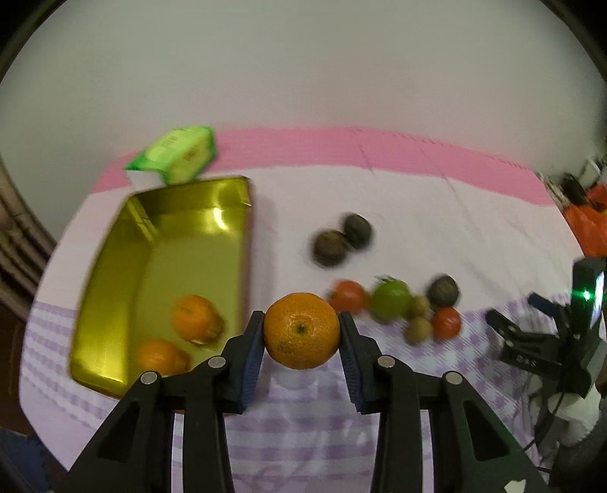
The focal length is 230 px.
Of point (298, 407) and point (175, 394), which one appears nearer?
point (175, 394)

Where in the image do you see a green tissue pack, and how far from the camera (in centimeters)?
[175, 154], 27.0 centimeters

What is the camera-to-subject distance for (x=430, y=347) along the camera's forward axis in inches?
7.35

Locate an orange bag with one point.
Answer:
[590, 224]

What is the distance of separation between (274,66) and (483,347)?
52.2cm

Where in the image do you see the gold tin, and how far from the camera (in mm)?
(114, 266), 211 mm

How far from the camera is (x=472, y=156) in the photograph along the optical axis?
0.415m

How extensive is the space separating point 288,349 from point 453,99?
0.564 m

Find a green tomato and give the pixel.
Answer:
[391, 302]

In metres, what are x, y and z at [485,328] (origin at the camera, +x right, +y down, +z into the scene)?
(0.204, 0.078, 0.192)

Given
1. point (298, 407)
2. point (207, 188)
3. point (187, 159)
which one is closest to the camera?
point (298, 407)

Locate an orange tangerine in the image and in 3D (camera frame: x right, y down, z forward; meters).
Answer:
(302, 336), at (0.000, 0.034, 0.098)

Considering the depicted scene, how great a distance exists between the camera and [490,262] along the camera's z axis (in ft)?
0.791

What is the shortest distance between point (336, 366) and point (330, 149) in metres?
0.343

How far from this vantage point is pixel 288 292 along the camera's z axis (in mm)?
221

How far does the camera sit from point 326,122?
415mm

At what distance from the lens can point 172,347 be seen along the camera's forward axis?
0.533 feet

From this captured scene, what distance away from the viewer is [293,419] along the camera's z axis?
0.505 ft

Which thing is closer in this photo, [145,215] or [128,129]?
[145,215]

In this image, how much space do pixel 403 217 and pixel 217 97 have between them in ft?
1.318

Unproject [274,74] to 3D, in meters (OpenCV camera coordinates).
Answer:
(-0.051, -0.336, 0.330)

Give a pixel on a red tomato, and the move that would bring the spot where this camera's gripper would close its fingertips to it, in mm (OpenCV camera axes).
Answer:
(349, 297), offset (39, -3, 60)

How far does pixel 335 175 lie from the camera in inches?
13.00
